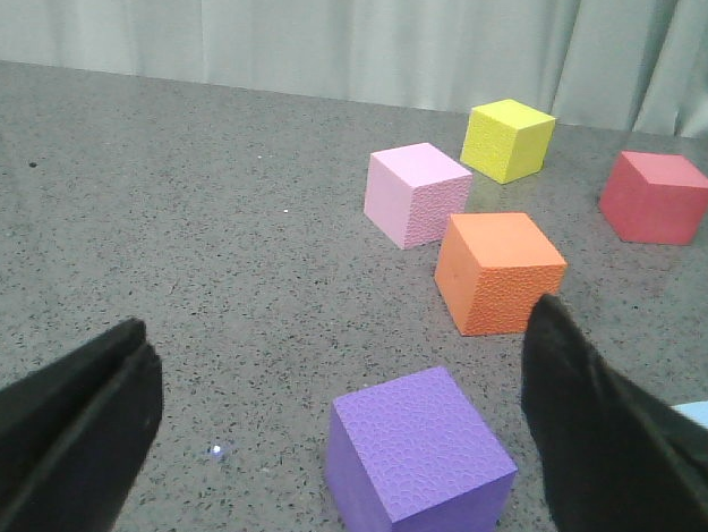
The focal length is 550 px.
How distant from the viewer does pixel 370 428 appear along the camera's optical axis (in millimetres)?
243

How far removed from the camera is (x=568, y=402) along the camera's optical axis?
0.298ft

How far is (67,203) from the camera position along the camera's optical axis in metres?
0.458

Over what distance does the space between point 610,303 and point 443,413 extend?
0.231m

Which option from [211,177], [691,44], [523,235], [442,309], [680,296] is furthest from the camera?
[691,44]

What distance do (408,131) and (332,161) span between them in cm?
12.9

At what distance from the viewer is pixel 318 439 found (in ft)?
0.998

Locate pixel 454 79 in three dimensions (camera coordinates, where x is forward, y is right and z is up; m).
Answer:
(0.685, 0.126, 0.232)

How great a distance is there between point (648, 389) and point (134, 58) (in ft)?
2.163

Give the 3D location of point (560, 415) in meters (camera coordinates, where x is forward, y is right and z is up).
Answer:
(0.093, 0.034, -0.025)

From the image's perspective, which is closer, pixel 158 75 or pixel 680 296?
pixel 680 296

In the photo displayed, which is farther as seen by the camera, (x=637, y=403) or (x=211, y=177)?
(x=211, y=177)

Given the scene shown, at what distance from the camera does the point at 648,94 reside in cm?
68.0

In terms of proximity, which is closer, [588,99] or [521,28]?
[521,28]

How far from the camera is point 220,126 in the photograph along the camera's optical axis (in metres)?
0.604

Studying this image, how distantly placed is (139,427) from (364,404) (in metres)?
0.168

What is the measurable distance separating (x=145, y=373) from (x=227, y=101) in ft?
2.037

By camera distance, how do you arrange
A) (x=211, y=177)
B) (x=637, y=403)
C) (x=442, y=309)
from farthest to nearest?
(x=211, y=177) > (x=442, y=309) > (x=637, y=403)

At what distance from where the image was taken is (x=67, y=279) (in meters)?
0.386

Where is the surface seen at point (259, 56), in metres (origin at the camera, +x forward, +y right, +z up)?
(0.677, -0.116, 0.258)

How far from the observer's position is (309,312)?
15.05 inches

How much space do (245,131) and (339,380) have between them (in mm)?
359

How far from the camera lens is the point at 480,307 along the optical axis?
1.191ft
